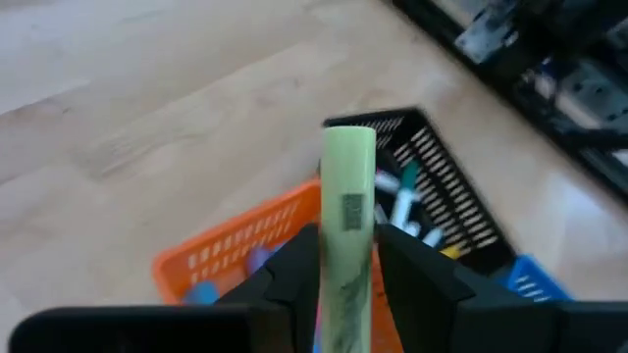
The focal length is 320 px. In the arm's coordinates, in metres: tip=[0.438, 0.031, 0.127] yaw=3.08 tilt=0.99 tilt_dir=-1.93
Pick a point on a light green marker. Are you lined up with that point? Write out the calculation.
Light green marker: at (345, 210)
Where the gripper would land, going straight down: (346, 235)
Offset right in the image ~ -0.008 m
Offset up in the image ~ 0.001 m
Image right, in the arm's axes = (cos(yaw), sin(yaw)) = (cos(3.08), sin(3.08)) = (-0.998, 0.062)
Image up, in the arm's axes = (-sin(yaw), cos(yaw)) = (-0.062, -0.998)
Move = offset right * image right + offset up * image up = -0.008 * (-0.998, 0.062) + 0.001 * (-0.062, -0.998) = (0.008, -0.001) m
Goal = tip + move = (0.438, 0.031) + (0.008, -0.001) = (0.446, 0.030) m
Length of the move = sqrt(0.008**2 + (-0.001)**2) = 0.008 m
Lined up (within 0.02 m)? 0.008 < 0.02, so yes
